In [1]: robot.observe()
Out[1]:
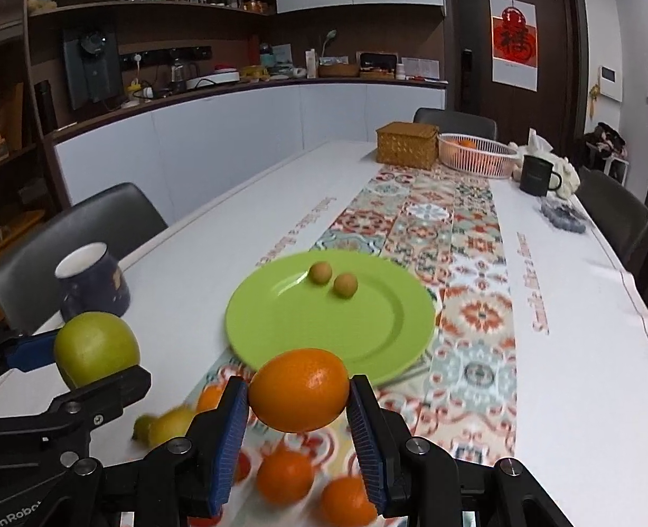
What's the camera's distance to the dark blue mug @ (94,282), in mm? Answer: About 312 millimeters
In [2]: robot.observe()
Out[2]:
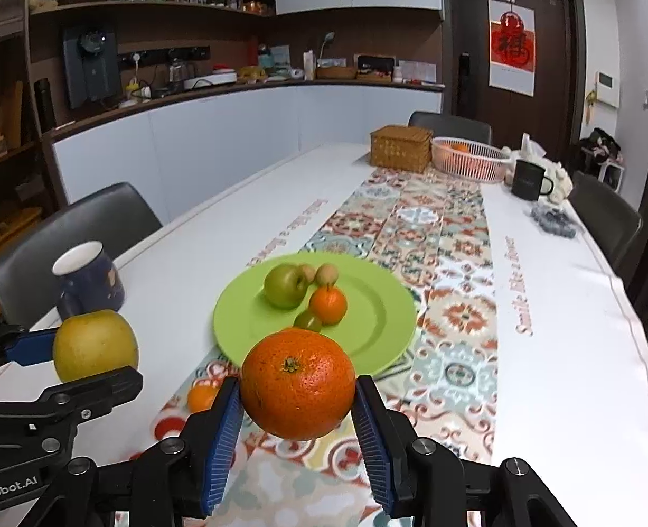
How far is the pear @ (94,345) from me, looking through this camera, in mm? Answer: About 120 millimeters
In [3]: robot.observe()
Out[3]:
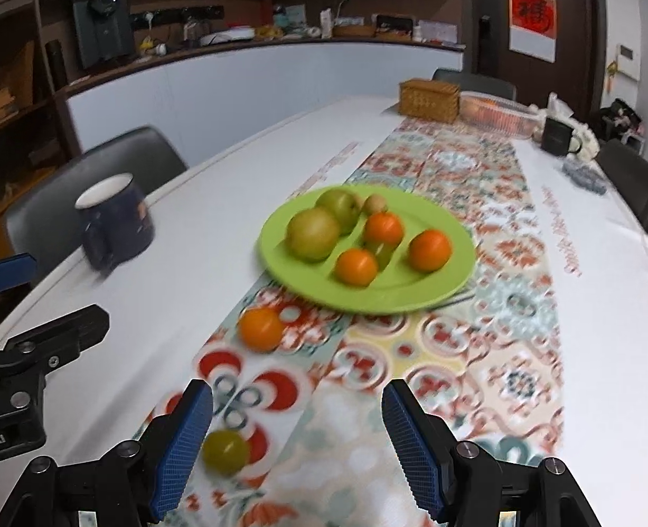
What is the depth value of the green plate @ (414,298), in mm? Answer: About 255 millimeters
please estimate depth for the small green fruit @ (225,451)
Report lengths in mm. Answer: About 156 millimeters
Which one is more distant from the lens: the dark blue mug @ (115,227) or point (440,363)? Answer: The dark blue mug @ (115,227)
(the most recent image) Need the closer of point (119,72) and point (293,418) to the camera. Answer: Point (293,418)
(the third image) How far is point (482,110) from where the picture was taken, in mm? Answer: About 763 millimeters
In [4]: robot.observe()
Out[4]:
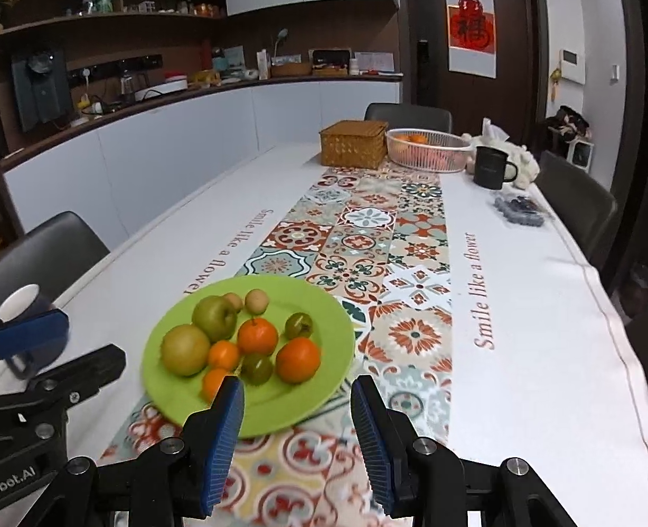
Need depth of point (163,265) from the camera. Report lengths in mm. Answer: About 478 millimeters
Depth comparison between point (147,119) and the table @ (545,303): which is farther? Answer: Point (147,119)
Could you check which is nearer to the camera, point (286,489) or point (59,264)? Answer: Point (286,489)
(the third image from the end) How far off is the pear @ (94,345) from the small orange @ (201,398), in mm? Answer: About 140 millimeters
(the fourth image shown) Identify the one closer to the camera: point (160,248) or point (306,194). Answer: Point (160,248)
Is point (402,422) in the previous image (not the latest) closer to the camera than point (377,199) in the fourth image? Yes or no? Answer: Yes
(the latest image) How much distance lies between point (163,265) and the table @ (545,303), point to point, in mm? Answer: About 580 millimeters
